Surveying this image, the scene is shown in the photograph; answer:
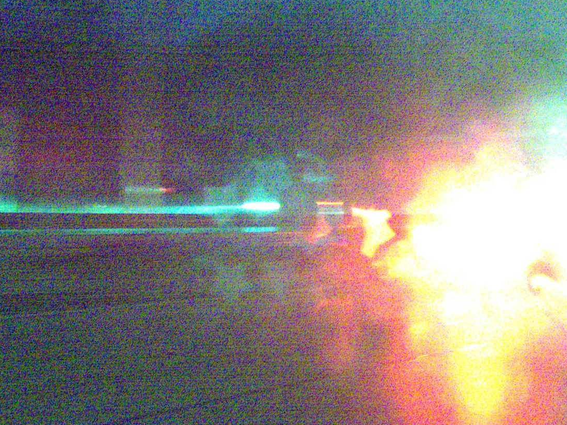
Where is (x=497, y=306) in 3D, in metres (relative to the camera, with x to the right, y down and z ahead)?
(3.10, 1.32, 7.49)

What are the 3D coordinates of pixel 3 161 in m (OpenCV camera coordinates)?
(-13.12, -2.29, 23.69)

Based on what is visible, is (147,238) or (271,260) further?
(271,260)

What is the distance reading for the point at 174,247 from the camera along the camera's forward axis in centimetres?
933

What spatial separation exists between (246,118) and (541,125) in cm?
2398

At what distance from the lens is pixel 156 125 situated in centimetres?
3408

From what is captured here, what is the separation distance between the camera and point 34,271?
7.75 meters

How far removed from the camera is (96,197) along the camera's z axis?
24.3 meters

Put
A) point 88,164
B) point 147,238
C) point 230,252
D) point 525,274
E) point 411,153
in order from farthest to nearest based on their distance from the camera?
point 411,153 > point 88,164 > point 230,252 > point 147,238 > point 525,274

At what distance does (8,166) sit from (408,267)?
19109 mm

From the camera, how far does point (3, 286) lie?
7.41 meters

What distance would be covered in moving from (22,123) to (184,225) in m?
20.4

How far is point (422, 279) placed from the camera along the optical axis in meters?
7.40

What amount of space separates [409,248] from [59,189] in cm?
2039

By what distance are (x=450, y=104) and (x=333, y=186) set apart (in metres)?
19.8

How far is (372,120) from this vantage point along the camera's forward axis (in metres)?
38.9

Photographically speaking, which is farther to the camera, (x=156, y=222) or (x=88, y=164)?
(x=88, y=164)

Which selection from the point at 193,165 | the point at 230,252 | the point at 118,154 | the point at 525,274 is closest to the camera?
the point at 525,274

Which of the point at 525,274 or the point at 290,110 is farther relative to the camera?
the point at 290,110

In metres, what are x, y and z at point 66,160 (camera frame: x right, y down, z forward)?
(-10.55, -2.45, 24.60)

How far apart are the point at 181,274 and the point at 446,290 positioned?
14.2 ft

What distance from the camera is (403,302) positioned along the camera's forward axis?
7.32m

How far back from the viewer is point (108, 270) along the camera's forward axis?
326 inches
